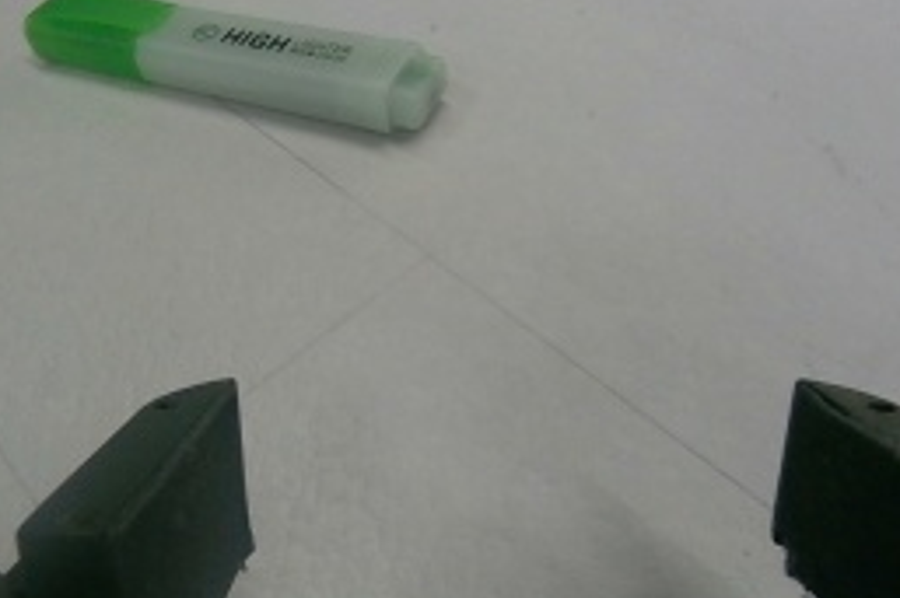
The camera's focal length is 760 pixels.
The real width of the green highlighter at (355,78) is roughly 0.9 in.
